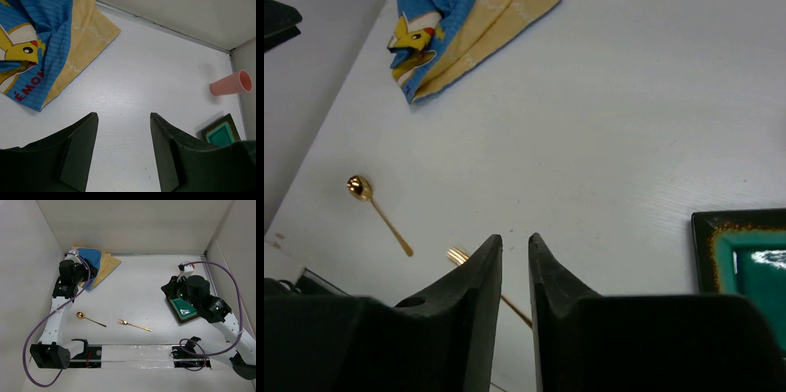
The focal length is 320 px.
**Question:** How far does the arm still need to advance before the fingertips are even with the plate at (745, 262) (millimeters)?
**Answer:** Approximately 104 millimetres.

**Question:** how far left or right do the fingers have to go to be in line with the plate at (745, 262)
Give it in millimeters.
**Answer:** Approximately 267 millimetres to the right.

